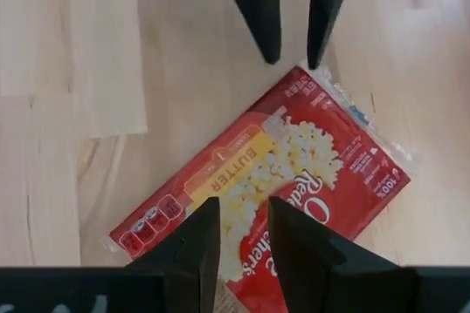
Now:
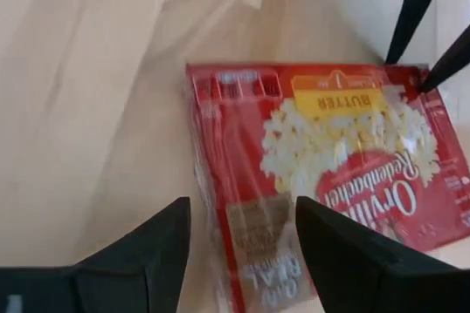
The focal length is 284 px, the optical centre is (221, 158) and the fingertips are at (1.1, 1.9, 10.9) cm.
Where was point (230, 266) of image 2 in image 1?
out of view
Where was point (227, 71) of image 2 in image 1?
[136, 221]
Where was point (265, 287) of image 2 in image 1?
out of view
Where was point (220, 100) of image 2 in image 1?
[143, 245]
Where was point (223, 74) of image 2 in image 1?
[135, 226]
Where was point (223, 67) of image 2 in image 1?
[132, 220]
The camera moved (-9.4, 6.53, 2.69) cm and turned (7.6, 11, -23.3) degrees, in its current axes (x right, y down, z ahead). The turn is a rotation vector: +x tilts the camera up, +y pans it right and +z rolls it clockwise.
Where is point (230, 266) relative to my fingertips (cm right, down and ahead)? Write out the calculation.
In image 1: out of view, so can't triangulate
Estimated depth ≈ 10.0 cm
Right of the camera = (x − centre x) × depth / focal length = (230 − 221) × 10.0 / 284 = 0.3 cm
Down from the camera = (y − centre y) × depth / focal length = (266 − 158) × 10.0 / 284 = 3.8 cm
Offset = (right, down, depth) − fingertips = (0.3, 3.8, 10.0) − (1.1, 1.9, 10.9) = (-0.8, 1.9, -0.9) cm
Would closing now pinch that exact spot? maybe
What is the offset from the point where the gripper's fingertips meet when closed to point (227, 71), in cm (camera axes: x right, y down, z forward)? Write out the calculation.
In image 1: (136, 221)
Lens distortion: small
With the camera's turn undone = (136, 221) rotated by (-7.6, -11, 23.3) degrees = (40, 212)
Disparity in x = 40 − 227 = -187 px
Pixels from centre = 40 − 221 = -181 px
Depth = (focal length × move right − pixels from centre × move ahead) / disparity = (284 × (-9.4) − (-181) × 2.69) / (-187) = (-2669.6 − (-486.89)) / (-187) = -2182.71 / (-187) = 11.7 cm
Right of the camera = (x − centre x) × depth / focal length = (227 − 221) × 11.7 / 284 = 0.2 cm
Down from the camera = (y − centre y) × depth / focal length = (71 − 158) × 11.7 / 284 = -3.6 cm
Offset = (right, down, depth) − fingertips = (0.2, -3.6, 11.7) − (1.1, 1.9, 10.9) = (-0.9, -5.5, 0.8) cm
Would closing now pinch that exact spot? no
